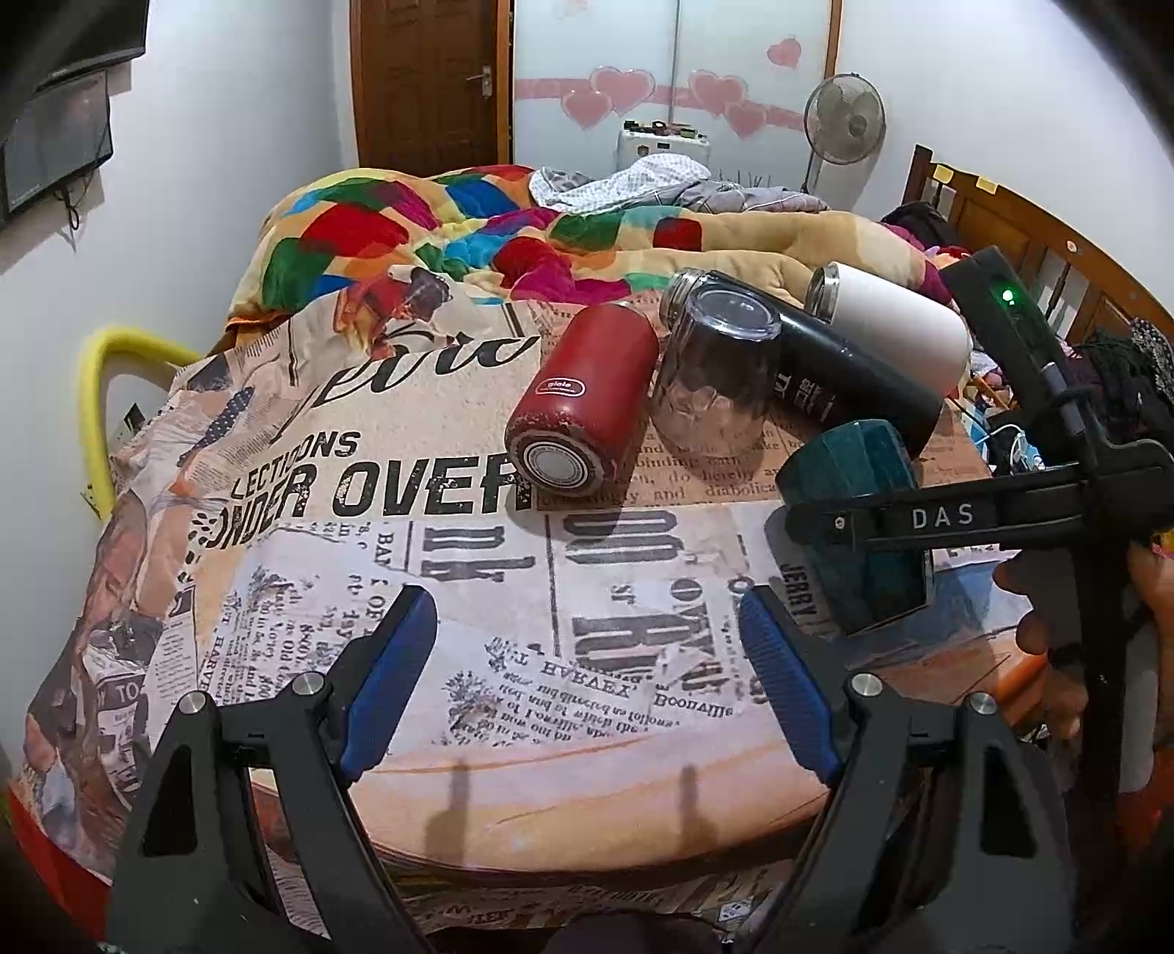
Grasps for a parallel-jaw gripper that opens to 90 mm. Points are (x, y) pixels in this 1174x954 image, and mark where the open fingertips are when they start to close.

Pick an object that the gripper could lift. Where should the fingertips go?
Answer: [[521, 388], [666, 426]]

